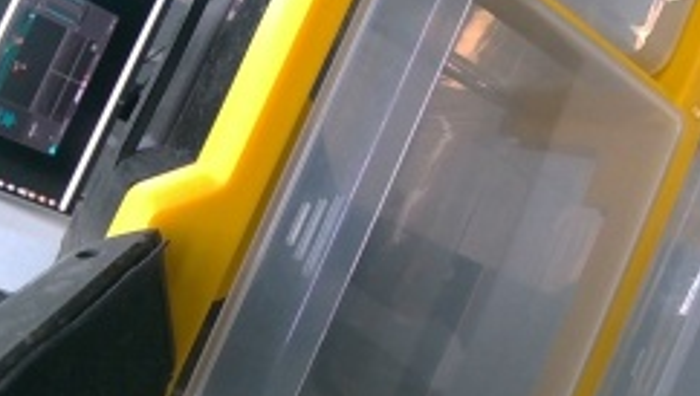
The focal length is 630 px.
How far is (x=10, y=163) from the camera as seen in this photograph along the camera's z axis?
1.450m

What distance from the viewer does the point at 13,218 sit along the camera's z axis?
125.4 centimetres

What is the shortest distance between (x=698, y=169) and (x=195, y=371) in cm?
12.4

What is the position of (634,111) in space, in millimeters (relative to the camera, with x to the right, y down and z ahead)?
(64, -20, 137)

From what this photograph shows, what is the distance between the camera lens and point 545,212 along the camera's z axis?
0.133 metres

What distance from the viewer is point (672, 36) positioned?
14.6 centimetres

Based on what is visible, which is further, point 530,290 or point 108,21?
point 108,21

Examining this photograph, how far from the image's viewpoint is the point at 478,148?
0.415 feet

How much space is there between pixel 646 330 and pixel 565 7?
78 millimetres

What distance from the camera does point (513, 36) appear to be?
0.413 feet

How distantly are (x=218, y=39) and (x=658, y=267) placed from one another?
11.7cm

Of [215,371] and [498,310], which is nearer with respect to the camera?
[215,371]

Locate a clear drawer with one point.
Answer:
(409, 302)

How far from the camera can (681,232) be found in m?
0.145

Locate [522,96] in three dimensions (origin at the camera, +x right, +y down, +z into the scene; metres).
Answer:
(0.036, -0.021, 0.129)

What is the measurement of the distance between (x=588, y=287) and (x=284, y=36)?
0.086 metres

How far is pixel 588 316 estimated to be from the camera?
5.41 inches

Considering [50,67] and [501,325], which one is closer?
[501,325]
